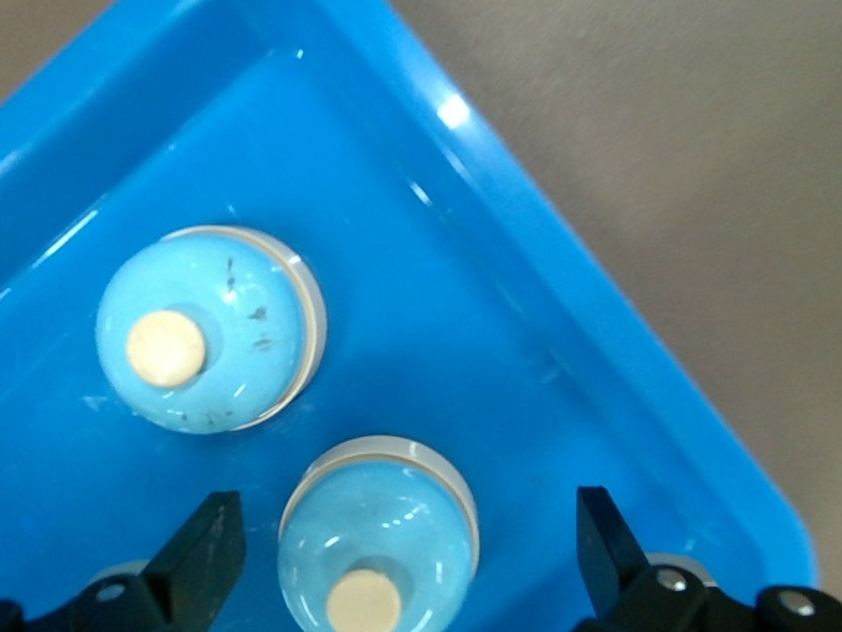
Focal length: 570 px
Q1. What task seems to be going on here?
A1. The gripper seems to be reaching to pick up one of the bells from the tray.

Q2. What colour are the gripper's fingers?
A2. The gripper's fingers are black.

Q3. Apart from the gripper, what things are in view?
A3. Two light blue domed bells and a blue tray.

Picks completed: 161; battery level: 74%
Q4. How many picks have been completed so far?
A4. 161 picks have been completed so far.

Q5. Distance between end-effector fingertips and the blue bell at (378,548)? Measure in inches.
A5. Approx. 0.6 inches

